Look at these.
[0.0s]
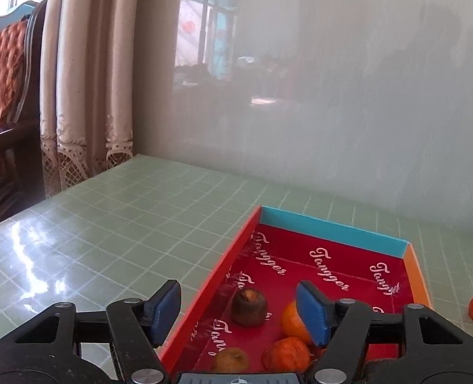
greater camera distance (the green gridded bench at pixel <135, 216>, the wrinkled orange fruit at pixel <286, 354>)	the green gridded bench
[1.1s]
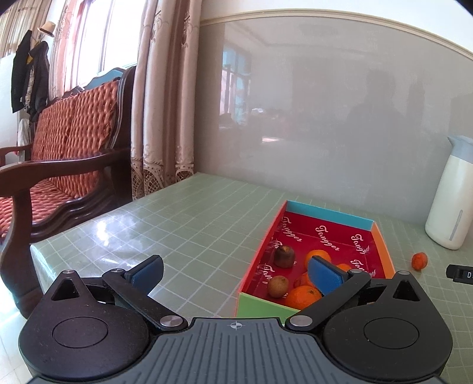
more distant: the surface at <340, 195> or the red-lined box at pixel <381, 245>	the surface at <340, 195>
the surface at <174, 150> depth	69.0 cm
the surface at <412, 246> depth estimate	36.0 cm
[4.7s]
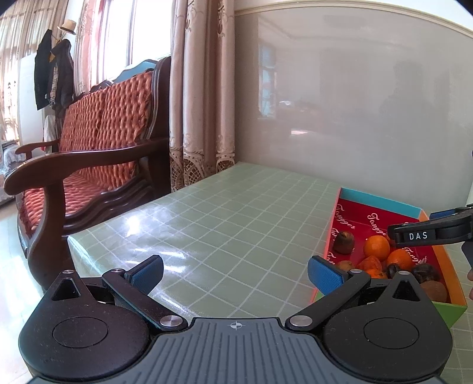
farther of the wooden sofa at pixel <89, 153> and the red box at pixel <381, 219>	the wooden sofa
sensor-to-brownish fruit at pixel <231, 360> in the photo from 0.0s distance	18.2 cm
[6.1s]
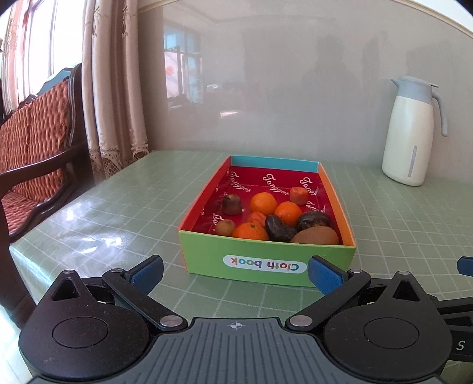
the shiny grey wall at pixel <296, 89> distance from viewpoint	52.3 cm
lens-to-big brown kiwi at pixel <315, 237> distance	21.2 cm
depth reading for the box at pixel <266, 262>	19.6 cm
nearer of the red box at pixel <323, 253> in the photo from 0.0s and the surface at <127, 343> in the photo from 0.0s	the surface at <127, 343> in the photo from 0.0s
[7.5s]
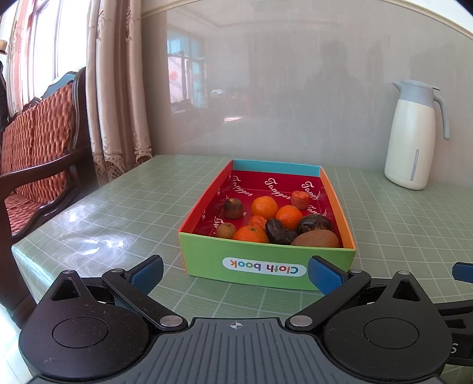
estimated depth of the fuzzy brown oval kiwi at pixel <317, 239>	21.1 cm
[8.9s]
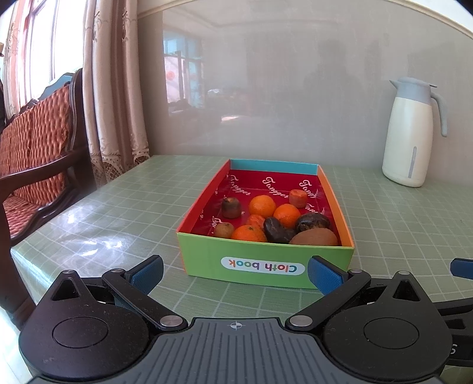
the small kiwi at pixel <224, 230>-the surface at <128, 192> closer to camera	the small kiwi at pixel <224, 230>
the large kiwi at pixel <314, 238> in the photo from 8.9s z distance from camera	21.2 cm
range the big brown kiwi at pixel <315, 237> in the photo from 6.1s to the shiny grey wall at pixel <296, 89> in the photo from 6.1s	47.1 cm
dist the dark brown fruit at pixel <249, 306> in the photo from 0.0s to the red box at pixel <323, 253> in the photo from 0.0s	12.1 cm
